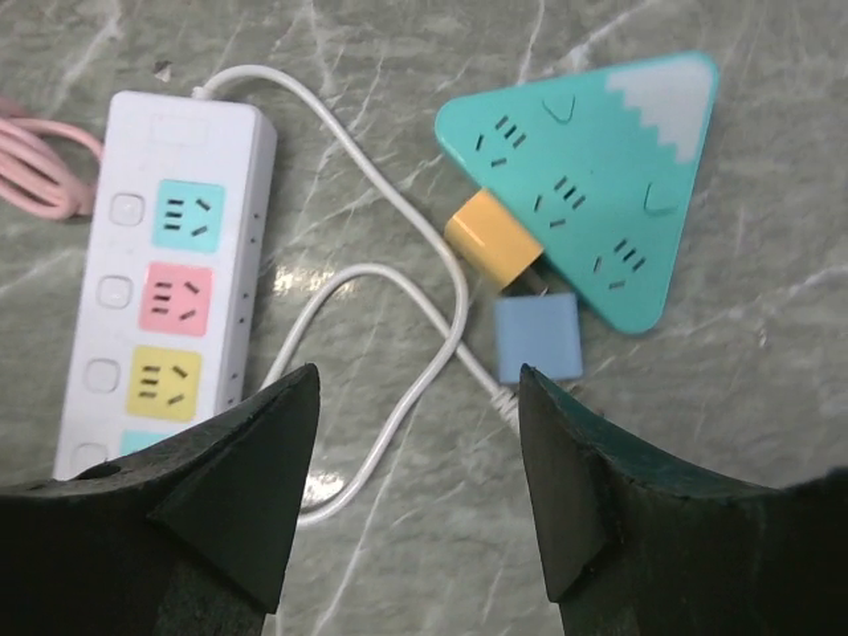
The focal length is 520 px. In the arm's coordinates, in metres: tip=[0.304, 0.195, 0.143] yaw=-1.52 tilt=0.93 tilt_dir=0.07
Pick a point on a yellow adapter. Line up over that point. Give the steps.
Yellow adapter: pixel (484, 232)
Going straight down, the gripper lands at: (433, 363)
Offset right in the picture ≈ 0.025 m
Offset up in the picture ≈ 0.063 m
Picture right, in the arm's axes = (cos(yaw), sin(yaw)) = (cos(-1.52), sin(-1.52)) = (0.051, -0.999)
Picture up, in the arm's axes = (-sin(yaw), cos(yaw)) = (0.999, 0.051)
Move = offset right × picture right + offset up × picture up = 0.025 × (0.051, -0.999) + 0.063 × (0.999, 0.051) = (0.064, -0.022) m
Goal = tip + move = (0.304, 0.195) + (0.064, -0.022) = (0.368, 0.173) m
Length of the move = √(0.064² + (-0.022)²) = 0.068 m
Already lined up (within 0.02 m)? 0.068 ≥ 0.02, so no
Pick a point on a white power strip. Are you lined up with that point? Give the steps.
White power strip: pixel (172, 268)
Going straight down, the gripper lands at: (433, 363)
Offset right in the picture ≈ -0.128 m
Offset up in the picture ≈ 0.048 m
Picture right, in the arm's axes = (cos(yaw), sin(yaw)) = (cos(-1.52), sin(-1.52)) = (0.051, -0.999)
Picture up, in the arm's axes = (-sin(yaw), cos(yaw)) = (0.999, 0.051)
Move = offset right × picture right + offset up × picture up = -0.128 × (0.051, -0.999) + 0.048 × (0.999, 0.051) = (0.041, 0.130) m
Goal = tip + move = (0.304, 0.195) + (0.041, 0.130) = (0.345, 0.325) m
Length of the move = √(0.041² + 0.130²) = 0.136 m
Lined up (within 0.02 m)? 0.136 ≥ 0.02, so no
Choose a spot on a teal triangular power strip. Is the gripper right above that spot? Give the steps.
Teal triangular power strip: pixel (590, 155)
Going straight down, the gripper lands at: (433, 363)
Offset right in the picture ≈ 0.076 m
Offset up in the picture ≈ 0.101 m
Picture right, in the arm's axes = (cos(yaw), sin(yaw)) = (cos(-1.52), sin(-1.52)) = (0.051, -0.999)
Picture up, in the arm's axes = (-sin(yaw), cos(yaw)) = (0.999, 0.051)
Move = offset right × picture right + offset up × picture up = 0.076 × (0.051, -0.999) + 0.101 × (0.999, 0.051) = (0.105, -0.071) m
Goal = tip + move = (0.304, 0.195) + (0.105, -0.071) = (0.409, 0.124) m
Length of the move = √(0.105² + (-0.071)²) = 0.127 m
Lined up (within 0.02 m)? 0.127 ≥ 0.02, so no
